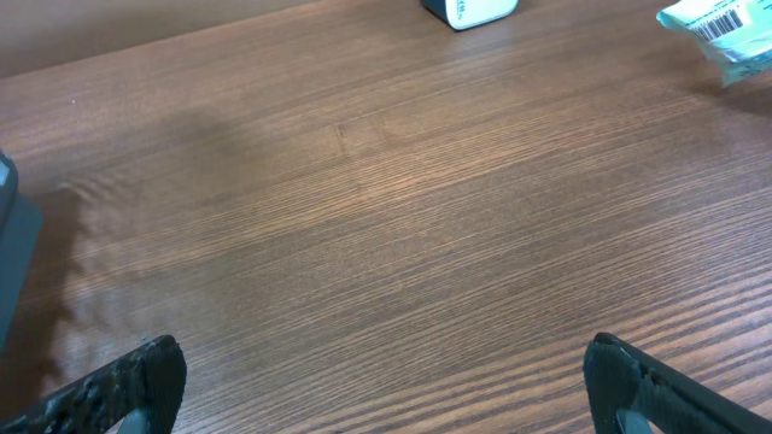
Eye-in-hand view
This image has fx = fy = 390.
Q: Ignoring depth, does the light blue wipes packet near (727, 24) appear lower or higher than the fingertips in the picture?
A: Higher
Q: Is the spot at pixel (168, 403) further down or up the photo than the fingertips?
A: Down
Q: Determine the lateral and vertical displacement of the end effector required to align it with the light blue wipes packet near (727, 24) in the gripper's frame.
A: Right 22.9 centimeters, then up 7.4 centimeters
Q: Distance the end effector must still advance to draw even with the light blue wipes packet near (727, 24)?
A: Approximately 22.2 centimeters
